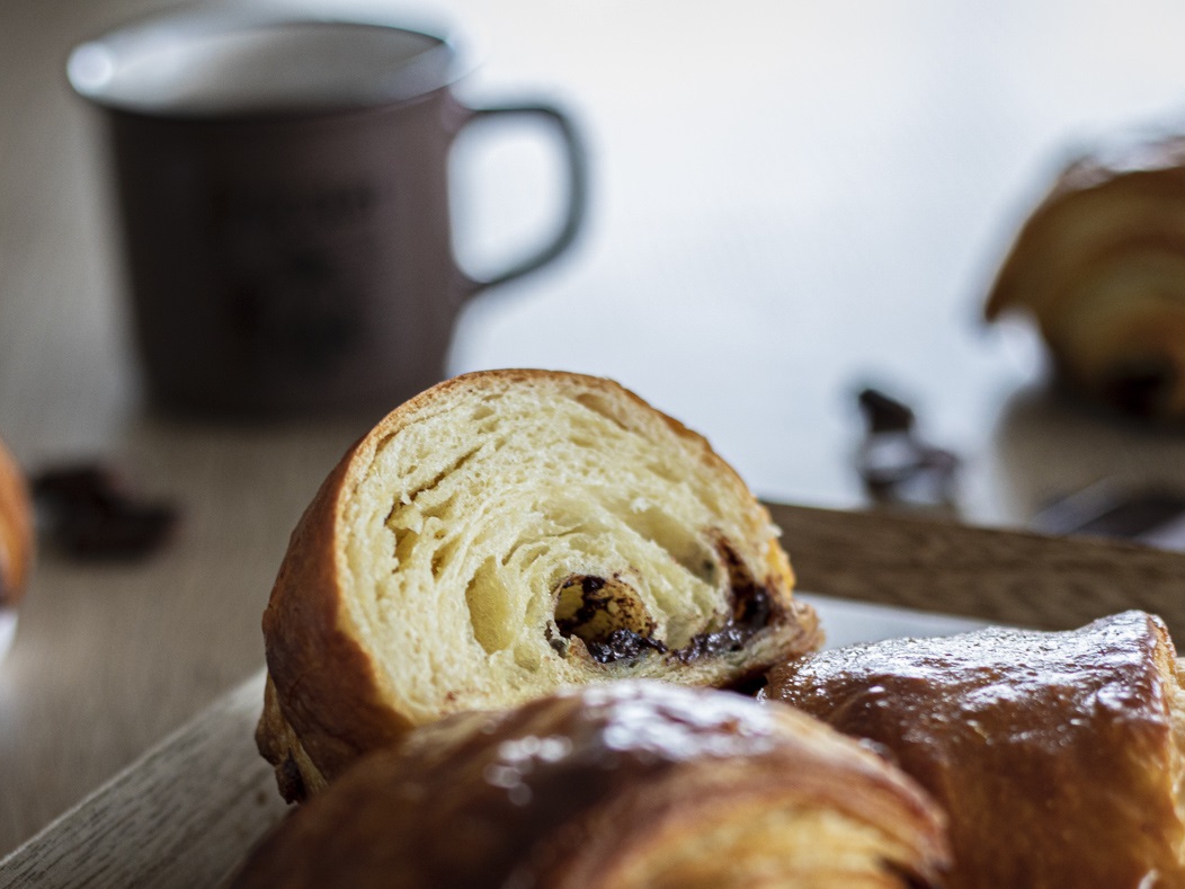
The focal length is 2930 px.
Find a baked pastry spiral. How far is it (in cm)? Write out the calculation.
Position in the image: (514, 569)
Endpoints: (265, 633), (758, 504)
Size in pixels = sqrt((758 - 265)^2 + (633 - 504)^2) = 510 px
True size: about 7.4 cm
Depth = focal length * true size / size in pixels = 2930 * 7.4 / 510 = 42.5 cm
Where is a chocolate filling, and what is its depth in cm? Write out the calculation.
Position in the image: (636, 631)
Endpoints: (546, 629), (775, 611)
Size in pixels = sqrt((775 - 546)^2 + (629 - 611)^2) = 230 px
True size: about 3.4 cm
Depth = focal length * true size / size in pixels = 2930 * 3.4 / 230 = 43.3 cm
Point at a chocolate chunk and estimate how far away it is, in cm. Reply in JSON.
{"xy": [1147, 518], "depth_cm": 58.8}
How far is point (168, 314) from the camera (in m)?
0.680
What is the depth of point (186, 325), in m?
0.681
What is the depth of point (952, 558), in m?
0.491
